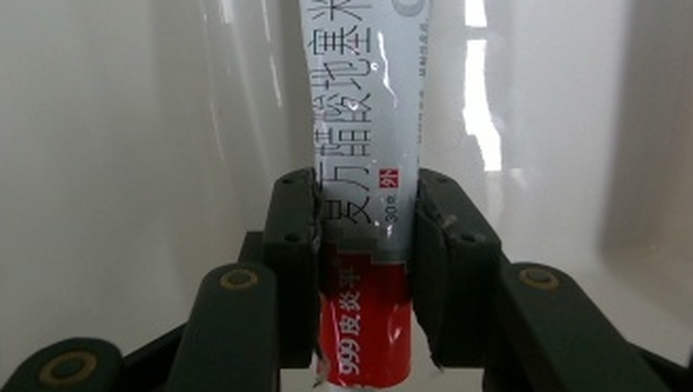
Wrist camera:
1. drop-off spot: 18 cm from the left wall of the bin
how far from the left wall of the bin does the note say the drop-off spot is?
the note says it's 18 cm from the left wall.
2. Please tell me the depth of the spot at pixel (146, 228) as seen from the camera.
About 170 millimeters.
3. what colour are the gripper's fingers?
the gripper's fingers are black.
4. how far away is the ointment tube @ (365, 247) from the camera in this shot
The depth is 91 millimeters.
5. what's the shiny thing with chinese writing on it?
a tube of ointment
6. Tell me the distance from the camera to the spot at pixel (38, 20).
Looks like 140 millimeters.
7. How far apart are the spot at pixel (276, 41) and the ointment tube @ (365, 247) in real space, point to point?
It comes to 85 millimeters.
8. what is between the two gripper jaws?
the tube with chinese writing
